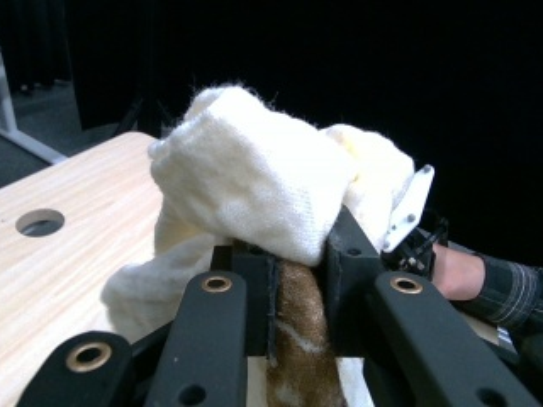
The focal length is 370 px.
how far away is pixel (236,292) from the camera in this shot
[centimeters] Somewhere near 7.1 centimeters.
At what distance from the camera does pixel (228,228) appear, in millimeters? The camera is 93 millimeters from pixel (228,228).
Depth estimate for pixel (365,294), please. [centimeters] Depth: 7.9 centimeters.
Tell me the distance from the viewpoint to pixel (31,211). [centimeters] It's 42.2 centimeters away.
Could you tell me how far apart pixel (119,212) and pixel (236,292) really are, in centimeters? Just about 42.6 centimeters.
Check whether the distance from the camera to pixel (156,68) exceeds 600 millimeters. yes
